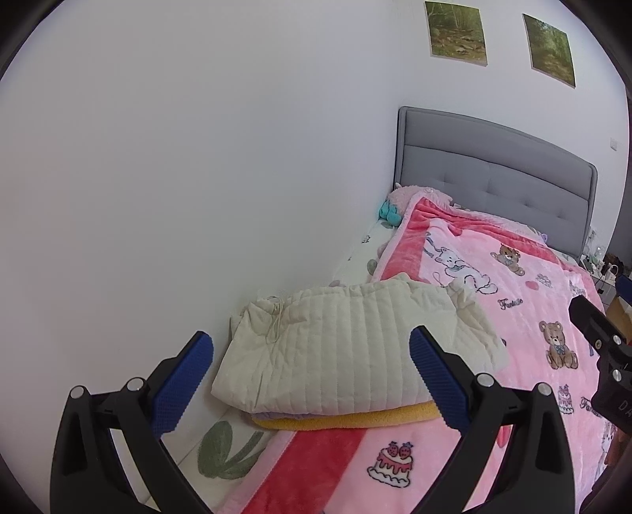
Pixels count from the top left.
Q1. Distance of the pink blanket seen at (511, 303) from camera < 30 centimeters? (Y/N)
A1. N

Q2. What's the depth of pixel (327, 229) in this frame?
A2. 74.2 centimeters

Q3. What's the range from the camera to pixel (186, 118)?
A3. 23.8 centimeters

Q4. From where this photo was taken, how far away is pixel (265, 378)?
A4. 34.4 centimeters

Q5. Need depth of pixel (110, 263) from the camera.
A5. 20.5 centimeters

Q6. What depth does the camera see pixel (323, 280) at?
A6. 81.5 centimeters

